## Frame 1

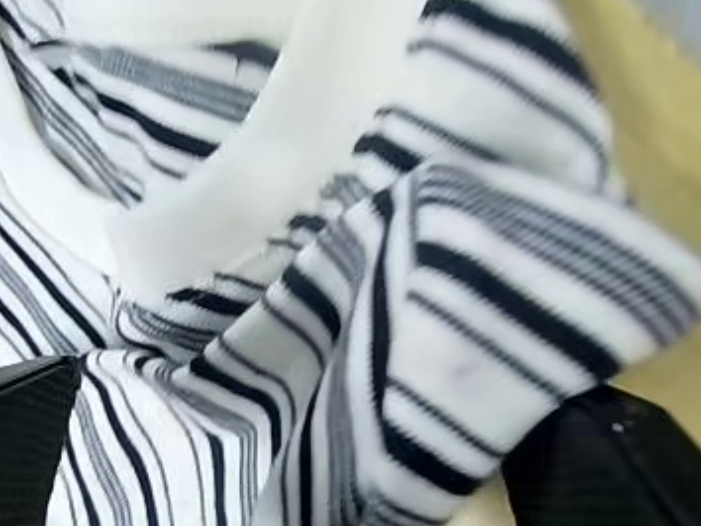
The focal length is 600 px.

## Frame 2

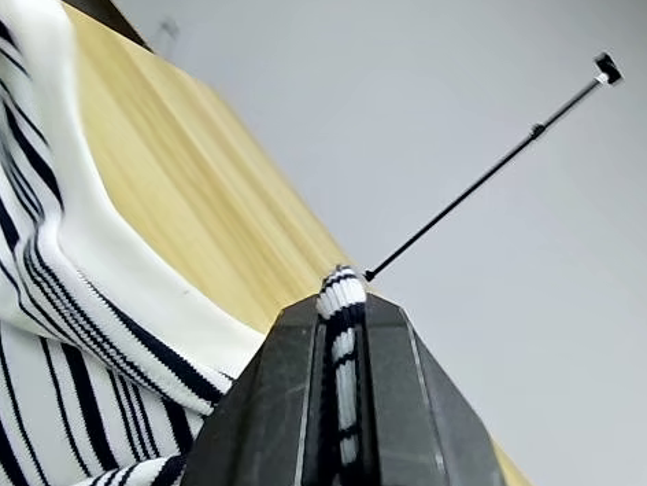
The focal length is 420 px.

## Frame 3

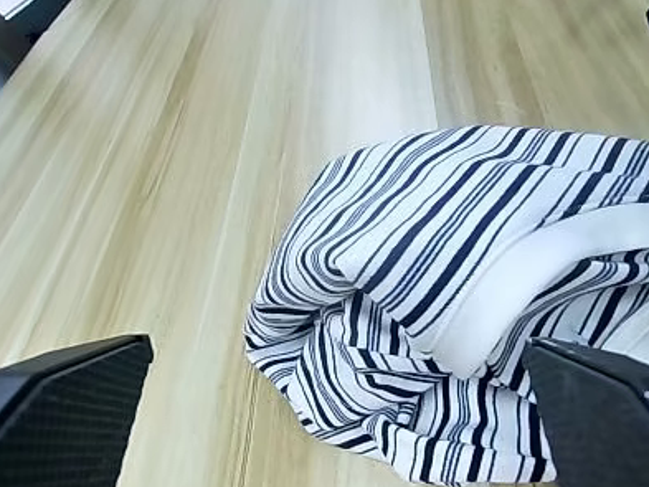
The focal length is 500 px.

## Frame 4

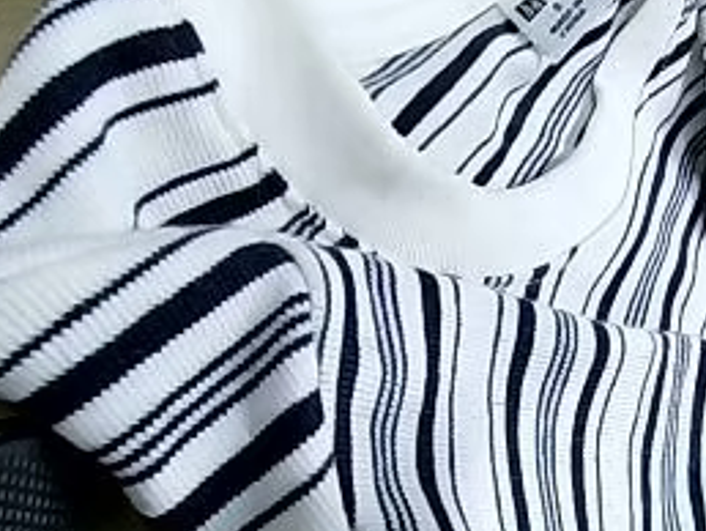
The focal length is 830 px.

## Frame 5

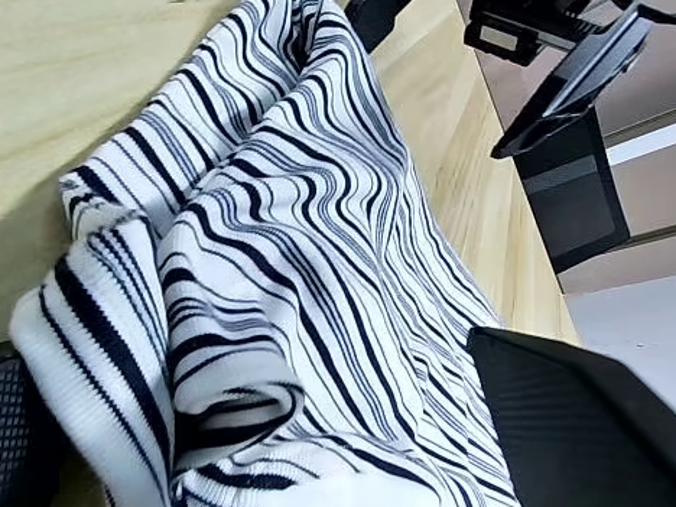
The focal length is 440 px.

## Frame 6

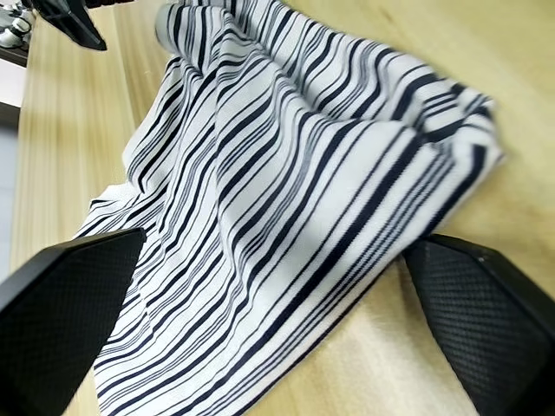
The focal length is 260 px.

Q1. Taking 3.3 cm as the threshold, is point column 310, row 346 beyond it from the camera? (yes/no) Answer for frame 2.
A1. yes

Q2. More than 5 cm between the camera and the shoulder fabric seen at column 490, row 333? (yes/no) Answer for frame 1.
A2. yes

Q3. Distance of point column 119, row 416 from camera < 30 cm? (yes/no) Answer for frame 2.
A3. yes

